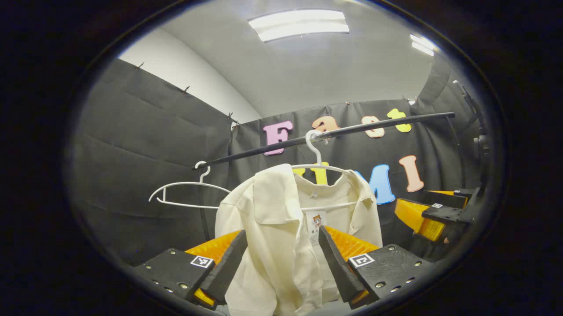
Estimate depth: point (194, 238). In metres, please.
0.697 m
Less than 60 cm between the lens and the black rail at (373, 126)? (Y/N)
Y
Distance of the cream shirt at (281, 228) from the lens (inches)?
10.1 in
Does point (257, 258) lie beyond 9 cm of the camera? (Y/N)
Y
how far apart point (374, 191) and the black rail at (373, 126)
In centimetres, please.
74.6 cm
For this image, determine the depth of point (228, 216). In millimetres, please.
224 mm
